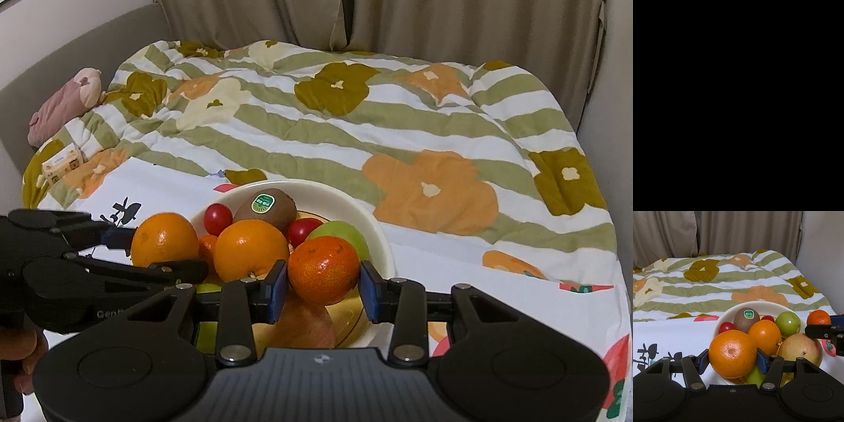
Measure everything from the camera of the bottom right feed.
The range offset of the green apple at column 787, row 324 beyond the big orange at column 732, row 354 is 0.088 m.
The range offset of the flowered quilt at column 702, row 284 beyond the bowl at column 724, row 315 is 0.480 m.
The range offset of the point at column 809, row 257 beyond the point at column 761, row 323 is 0.745 m.
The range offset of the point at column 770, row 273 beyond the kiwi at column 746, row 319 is 0.501 m.
